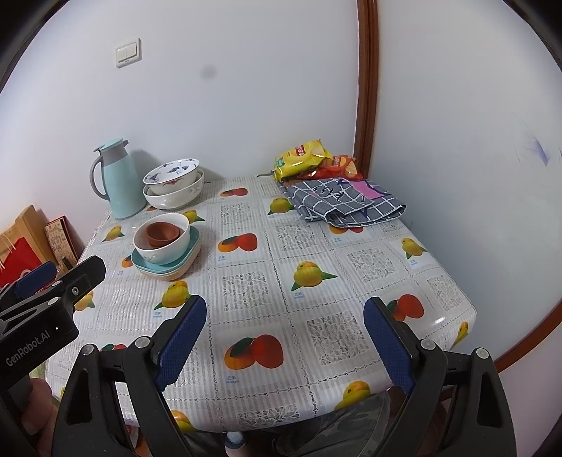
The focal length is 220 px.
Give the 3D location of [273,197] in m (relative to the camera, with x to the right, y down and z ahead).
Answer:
(-0.034, -0.119, 0.604)

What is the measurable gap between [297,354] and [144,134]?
2.443 feet

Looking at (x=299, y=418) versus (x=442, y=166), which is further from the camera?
(x=442, y=166)

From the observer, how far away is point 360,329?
0.298 meters

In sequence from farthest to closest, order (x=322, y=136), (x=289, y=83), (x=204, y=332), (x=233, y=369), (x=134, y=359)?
(x=322, y=136) > (x=289, y=83) > (x=204, y=332) > (x=233, y=369) > (x=134, y=359)

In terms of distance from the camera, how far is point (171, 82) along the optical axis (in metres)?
0.468

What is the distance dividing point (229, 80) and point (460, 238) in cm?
81.5

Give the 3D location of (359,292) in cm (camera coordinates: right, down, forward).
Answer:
(12.9, 9.2, 35.4)

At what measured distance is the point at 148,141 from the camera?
556 mm

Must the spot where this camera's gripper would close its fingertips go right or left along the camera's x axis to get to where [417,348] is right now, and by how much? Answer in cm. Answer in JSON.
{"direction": "right", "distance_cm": 5.3}

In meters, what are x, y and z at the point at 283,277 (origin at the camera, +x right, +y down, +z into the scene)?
(-0.003, 0.067, 0.382)

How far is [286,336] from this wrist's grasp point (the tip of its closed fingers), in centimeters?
19.6

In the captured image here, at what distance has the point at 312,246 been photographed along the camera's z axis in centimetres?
44.7

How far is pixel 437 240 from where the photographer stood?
0.528m

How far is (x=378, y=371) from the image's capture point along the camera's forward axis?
24.3cm

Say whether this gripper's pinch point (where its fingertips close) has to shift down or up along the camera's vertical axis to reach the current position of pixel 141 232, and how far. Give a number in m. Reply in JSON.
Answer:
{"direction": "up", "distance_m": 0.051}

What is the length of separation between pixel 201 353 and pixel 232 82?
2.326 ft

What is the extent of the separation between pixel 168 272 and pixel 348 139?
76.5 cm

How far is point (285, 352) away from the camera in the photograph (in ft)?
0.903

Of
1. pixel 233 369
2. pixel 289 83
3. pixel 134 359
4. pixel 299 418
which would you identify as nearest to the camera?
pixel 134 359

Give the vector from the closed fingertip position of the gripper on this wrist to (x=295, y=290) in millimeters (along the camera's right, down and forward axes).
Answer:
(15, 50, 230)

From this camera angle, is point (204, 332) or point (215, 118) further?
point (215, 118)

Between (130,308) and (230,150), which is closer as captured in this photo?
(130,308)

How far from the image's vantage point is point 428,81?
378mm

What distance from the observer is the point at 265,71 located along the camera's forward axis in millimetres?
536

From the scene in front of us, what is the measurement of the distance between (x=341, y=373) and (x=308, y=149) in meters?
0.589

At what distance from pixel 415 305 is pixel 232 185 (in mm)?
601
